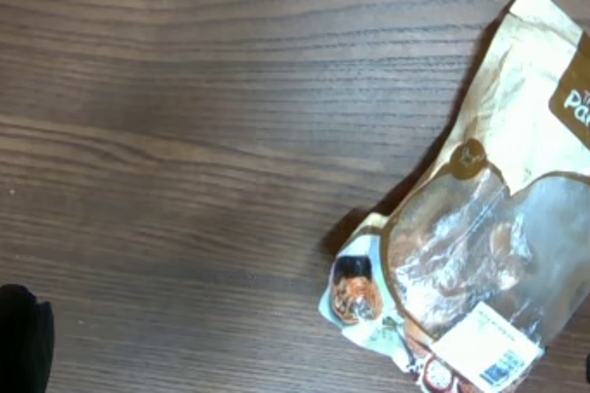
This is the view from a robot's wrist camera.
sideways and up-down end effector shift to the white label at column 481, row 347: 0.090 m to the right, then 0.172 m down
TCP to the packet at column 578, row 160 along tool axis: 0.198 m
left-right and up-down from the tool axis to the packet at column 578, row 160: 0.144 m to the right, then 0.082 m down
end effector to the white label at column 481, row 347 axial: 0.149 m
